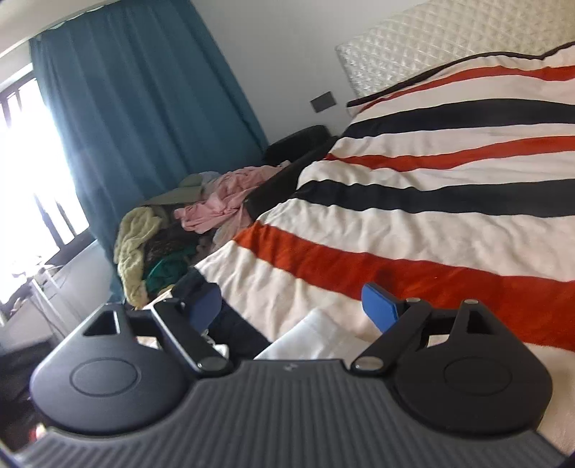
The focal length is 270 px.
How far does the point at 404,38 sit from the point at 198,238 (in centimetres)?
125.6

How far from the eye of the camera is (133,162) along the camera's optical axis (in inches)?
52.96

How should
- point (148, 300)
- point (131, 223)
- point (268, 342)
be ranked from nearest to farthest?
point (268, 342) < point (148, 300) < point (131, 223)

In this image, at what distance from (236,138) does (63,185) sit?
4.139ft

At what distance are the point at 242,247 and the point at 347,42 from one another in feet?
3.475

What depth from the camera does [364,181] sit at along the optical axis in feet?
1.953

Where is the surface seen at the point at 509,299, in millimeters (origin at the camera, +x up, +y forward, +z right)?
(-72, 187, 210)

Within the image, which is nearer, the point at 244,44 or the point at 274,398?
the point at 274,398

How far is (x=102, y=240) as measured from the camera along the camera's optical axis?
119.4 centimetres

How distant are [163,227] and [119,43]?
1.355m

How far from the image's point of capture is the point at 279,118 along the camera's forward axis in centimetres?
175.2

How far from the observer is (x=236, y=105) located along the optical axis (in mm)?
1825

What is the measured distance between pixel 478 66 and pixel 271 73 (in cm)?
129.1

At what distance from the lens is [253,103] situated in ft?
5.977

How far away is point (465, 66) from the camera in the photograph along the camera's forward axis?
0.614 meters

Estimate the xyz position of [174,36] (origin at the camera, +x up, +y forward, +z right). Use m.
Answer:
(1.382, 1.472, -0.858)

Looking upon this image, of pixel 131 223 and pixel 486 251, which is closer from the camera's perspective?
pixel 486 251

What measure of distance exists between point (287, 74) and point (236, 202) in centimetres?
88.4

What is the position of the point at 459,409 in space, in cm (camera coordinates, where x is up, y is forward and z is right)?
(-3.7, 3.6, 3.4)

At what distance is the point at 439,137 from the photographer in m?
0.579

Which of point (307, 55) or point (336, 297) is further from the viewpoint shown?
point (307, 55)

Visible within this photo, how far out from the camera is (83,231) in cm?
130.1

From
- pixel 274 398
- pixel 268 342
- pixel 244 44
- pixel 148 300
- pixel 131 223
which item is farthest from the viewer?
pixel 244 44
